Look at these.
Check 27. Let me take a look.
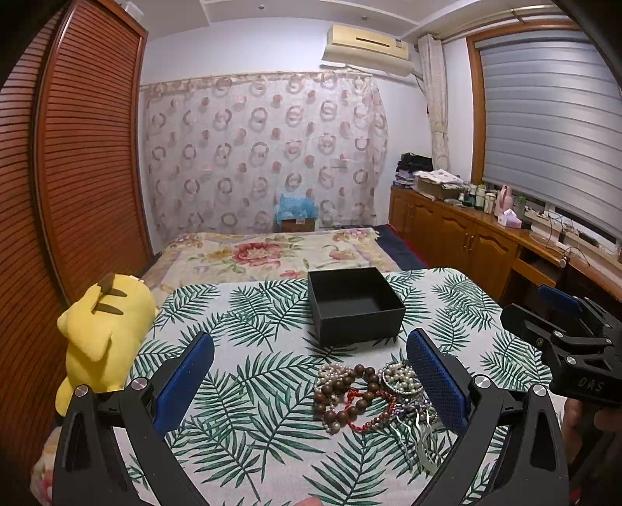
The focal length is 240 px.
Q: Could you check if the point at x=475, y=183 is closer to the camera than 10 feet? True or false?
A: True.
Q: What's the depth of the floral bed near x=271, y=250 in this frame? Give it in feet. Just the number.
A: 4.4
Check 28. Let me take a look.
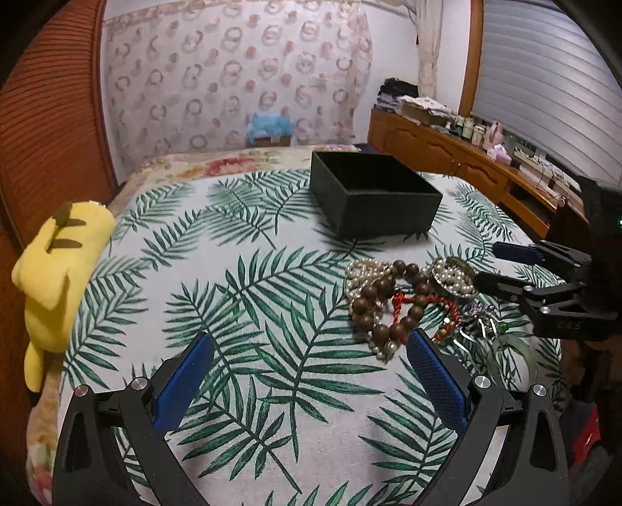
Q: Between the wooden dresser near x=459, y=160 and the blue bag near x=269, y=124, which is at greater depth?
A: blue bag
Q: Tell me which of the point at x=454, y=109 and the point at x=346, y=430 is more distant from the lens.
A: point at x=454, y=109
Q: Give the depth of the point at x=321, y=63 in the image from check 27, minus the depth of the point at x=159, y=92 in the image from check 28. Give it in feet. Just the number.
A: 1.3
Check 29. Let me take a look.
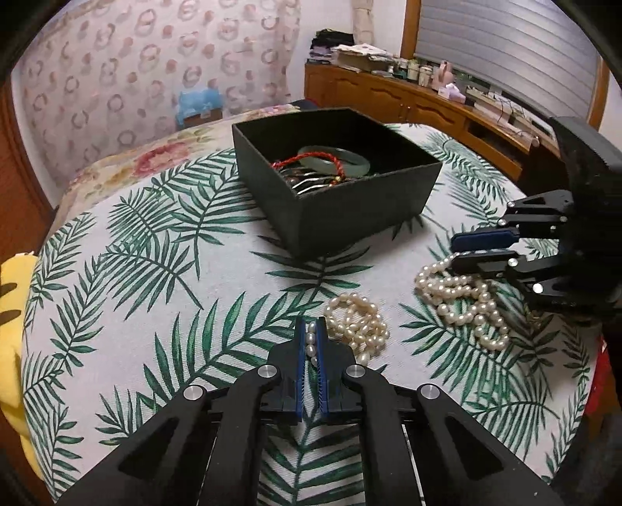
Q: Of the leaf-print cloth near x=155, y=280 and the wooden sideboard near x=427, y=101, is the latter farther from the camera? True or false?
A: True.
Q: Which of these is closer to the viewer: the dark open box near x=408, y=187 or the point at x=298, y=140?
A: dark open box near x=408, y=187
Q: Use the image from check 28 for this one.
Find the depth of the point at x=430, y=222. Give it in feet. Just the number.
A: 0.9
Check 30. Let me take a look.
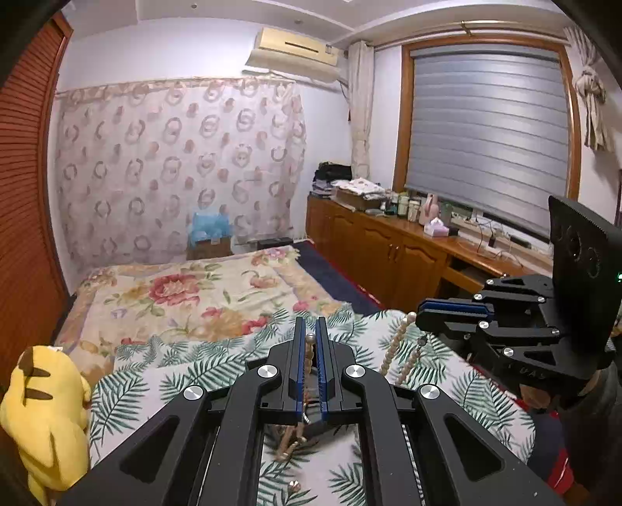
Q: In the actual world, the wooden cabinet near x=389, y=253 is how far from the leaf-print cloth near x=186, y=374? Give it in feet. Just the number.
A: 4.9
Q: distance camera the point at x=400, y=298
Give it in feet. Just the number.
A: 5.1
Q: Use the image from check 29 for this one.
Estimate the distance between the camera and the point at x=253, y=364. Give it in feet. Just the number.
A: 0.4
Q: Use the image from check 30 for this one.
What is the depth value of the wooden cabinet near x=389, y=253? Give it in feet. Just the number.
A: 5.2
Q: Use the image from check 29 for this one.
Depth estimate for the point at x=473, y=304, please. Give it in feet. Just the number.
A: 0.4
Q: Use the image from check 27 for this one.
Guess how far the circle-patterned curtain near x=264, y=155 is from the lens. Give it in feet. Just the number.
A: 6.4
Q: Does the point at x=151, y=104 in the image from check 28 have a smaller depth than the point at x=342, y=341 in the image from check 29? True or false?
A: False.
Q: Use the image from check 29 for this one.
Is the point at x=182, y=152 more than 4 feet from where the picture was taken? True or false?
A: False.
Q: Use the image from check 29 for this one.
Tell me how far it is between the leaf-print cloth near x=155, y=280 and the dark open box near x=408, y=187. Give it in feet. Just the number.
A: 0.6
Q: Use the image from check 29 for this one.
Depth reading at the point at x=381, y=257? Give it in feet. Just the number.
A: 0.5
